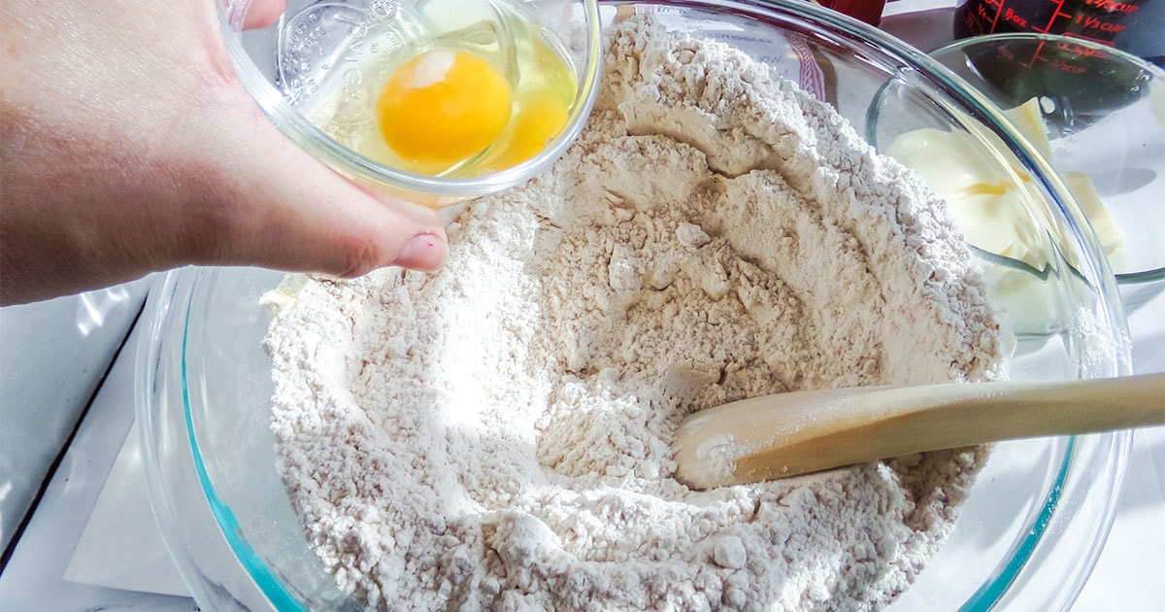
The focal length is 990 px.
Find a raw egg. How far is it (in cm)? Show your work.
Location: (443, 109)
Opposite edges: (380, 133), (508, 83)
Size in pixels = √((508 - 380)² + (133 - 83)²) = 137 px
Actual size ≈ 3.8 cm
Distance from the camera = focal length · actual size / size in pixels = 990 · 3.8 / 137 = 27.5 cm
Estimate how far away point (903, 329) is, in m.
0.273
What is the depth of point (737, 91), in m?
0.284
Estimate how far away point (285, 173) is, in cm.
23.1
